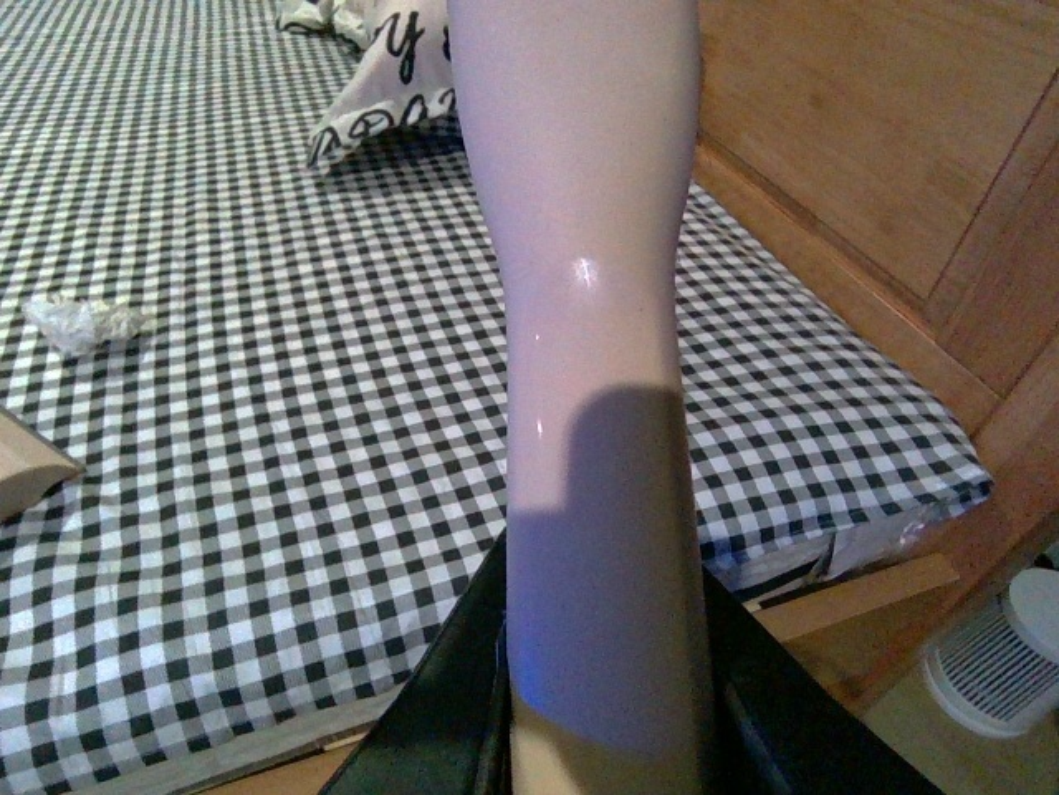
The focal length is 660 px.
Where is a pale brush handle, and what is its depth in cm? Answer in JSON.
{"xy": [581, 250], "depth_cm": 8.3}
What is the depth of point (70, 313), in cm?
45.7
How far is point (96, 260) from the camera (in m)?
0.58
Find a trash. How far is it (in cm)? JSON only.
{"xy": [80, 320], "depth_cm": 45.9}
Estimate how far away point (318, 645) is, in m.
0.34
